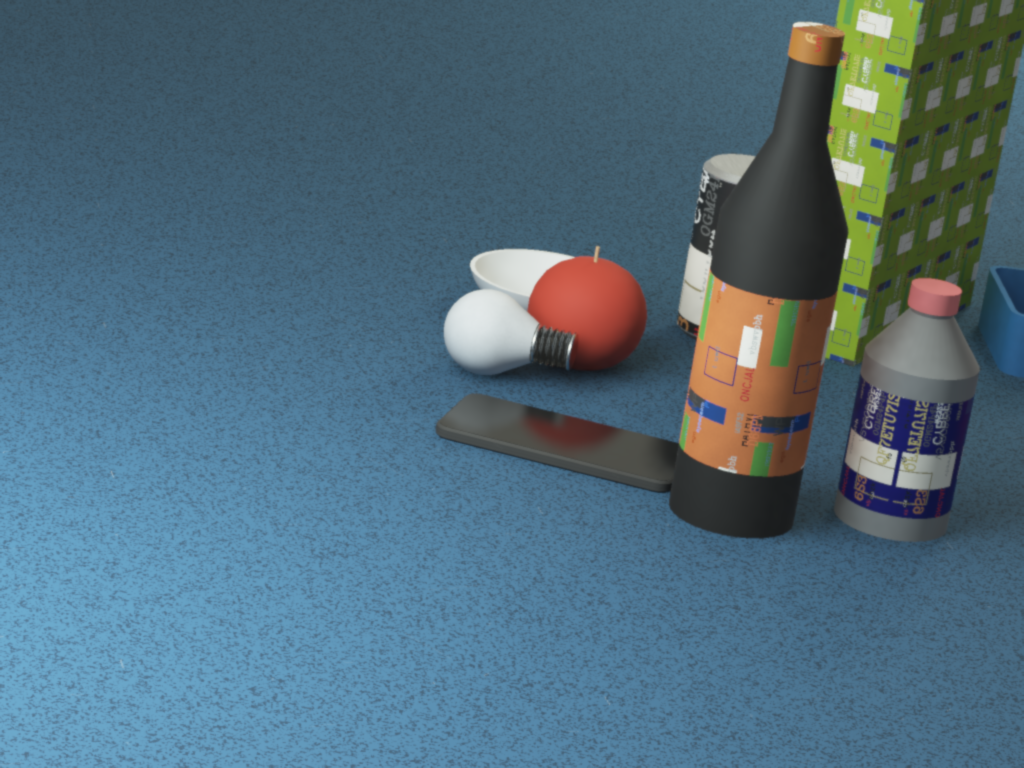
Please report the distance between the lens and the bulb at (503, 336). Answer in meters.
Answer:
About 2.14 m from the camera.
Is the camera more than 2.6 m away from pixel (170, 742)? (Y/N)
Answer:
N
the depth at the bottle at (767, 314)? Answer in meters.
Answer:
Roughly 1.92 m from the viewpoint.
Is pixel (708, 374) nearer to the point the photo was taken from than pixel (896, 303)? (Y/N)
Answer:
Y
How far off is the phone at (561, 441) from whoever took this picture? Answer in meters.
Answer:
Maybe 2.06 m.
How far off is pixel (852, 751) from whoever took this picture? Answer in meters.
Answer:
1.72 m or so.
